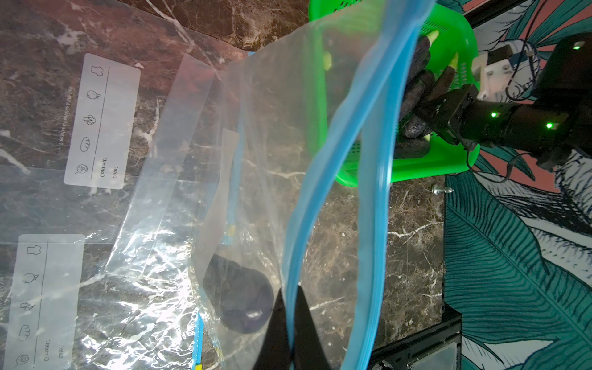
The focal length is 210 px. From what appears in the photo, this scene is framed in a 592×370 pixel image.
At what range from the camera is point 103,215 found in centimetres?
24.1

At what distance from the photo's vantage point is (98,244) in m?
0.239

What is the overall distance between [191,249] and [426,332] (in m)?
0.562

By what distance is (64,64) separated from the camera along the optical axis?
8.87 inches

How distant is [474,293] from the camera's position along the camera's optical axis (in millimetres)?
525

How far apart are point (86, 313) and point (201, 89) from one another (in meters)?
0.285

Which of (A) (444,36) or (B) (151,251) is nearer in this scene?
(B) (151,251)

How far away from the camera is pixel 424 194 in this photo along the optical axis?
0.490 metres

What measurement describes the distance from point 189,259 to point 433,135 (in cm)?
51.8

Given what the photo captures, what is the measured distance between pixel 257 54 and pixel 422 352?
0.678 m

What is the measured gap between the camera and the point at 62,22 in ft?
0.736

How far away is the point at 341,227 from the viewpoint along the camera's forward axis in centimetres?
38.6

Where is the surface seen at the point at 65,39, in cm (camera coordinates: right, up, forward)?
(-24.6, 14.3, 22.6)

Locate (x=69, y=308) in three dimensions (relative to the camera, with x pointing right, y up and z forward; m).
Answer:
(-0.245, -0.134, 0.229)

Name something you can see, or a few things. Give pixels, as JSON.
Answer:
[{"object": "bag", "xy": [272, 128]}]

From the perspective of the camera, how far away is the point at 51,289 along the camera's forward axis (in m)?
0.222

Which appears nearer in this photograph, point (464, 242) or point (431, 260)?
point (431, 260)

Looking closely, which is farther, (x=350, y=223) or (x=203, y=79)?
(x=350, y=223)
